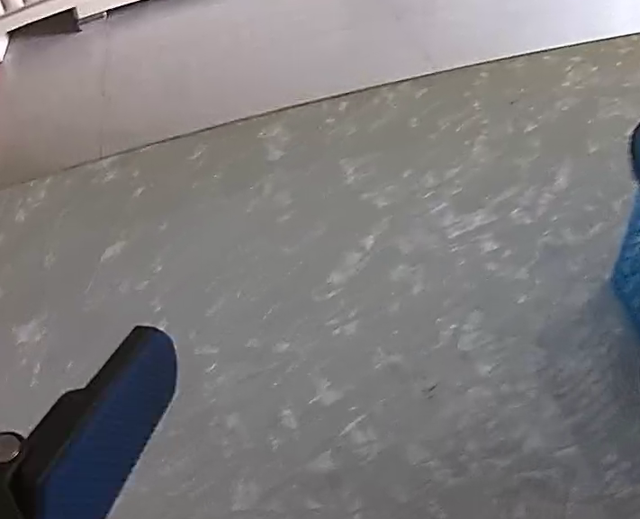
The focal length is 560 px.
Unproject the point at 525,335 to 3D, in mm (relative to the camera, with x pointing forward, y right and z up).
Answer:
(339, 130, -52)

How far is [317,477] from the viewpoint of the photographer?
0.306 m

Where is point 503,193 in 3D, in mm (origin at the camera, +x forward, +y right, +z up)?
(404, 140, 49)

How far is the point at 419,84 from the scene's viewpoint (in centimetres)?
48.3

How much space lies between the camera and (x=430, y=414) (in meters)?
0.319

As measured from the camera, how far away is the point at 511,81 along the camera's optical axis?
47.6cm

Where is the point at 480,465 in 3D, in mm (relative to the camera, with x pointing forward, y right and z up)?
(298, 88, -123)

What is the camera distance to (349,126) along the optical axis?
46.1 centimetres

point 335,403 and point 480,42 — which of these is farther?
point 480,42

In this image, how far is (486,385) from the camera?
32.4 centimetres

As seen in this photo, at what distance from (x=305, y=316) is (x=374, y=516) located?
0.139m

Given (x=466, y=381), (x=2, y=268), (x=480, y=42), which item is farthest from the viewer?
(x=480, y=42)

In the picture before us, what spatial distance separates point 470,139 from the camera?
43.8 centimetres

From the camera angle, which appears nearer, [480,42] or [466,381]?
[466,381]

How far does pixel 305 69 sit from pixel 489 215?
885mm

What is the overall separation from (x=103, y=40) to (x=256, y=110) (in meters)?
0.570

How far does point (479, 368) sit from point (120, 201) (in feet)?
1.008

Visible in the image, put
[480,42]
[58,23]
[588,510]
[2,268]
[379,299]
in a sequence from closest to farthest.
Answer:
[588,510] → [379,299] → [2,268] → [480,42] → [58,23]

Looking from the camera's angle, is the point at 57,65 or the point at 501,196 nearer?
the point at 501,196

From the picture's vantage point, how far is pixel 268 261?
0.394 meters

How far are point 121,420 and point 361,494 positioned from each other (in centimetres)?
23.8

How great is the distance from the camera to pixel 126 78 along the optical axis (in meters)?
1.216

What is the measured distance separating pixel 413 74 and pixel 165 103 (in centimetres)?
55.4
